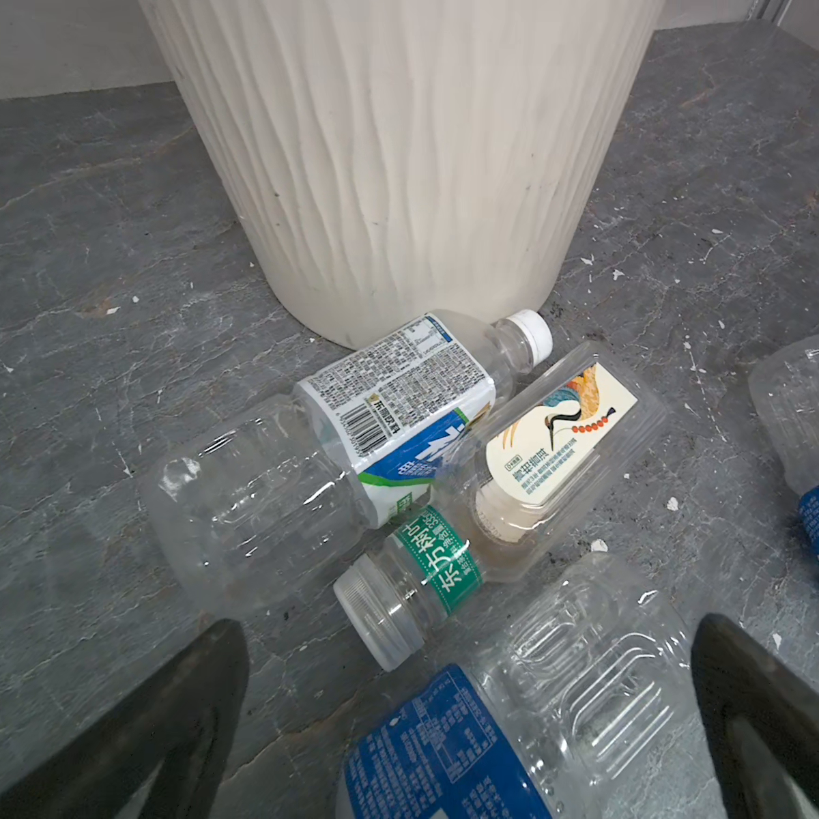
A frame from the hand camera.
To set a block down between the cream-labelled bottle at (561,439) and the white-and-green bottle at (397,396) in the image, which side of the cream-labelled bottle at (561,439) should it go on, left or right?
1. left 2. right
1
Measured horizontally, which is nearer the right border of the photo: the ribbed bottle at (561,681) or the white-and-green bottle at (397,396)?
1. the white-and-green bottle 2. the ribbed bottle
2
If air were blown at the cream-labelled bottle at (561,439) from the outside inward toward the photo's middle, which way would the cream-labelled bottle at (561,439) be pushed, right or left?
1. left 2. right
1
